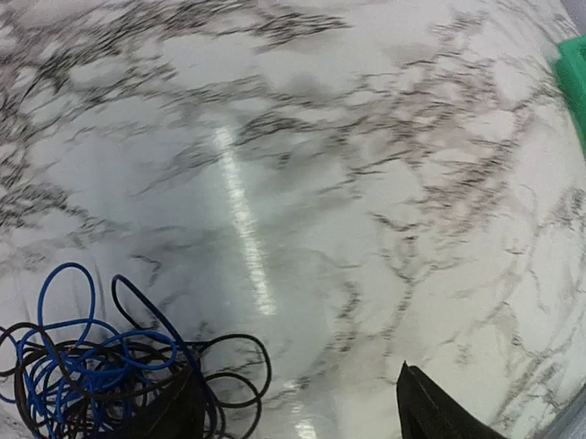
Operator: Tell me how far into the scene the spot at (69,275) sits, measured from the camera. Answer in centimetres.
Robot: Roughly 12.5 cm from the viewpoint.
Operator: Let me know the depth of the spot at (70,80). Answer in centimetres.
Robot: About 13.3 cm.
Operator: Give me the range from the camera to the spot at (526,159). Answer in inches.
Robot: Approximately 8.3 in.
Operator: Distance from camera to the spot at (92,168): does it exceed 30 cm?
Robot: no
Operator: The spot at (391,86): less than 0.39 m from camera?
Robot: yes
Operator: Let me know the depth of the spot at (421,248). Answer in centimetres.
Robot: The depth is 17.3 cm.
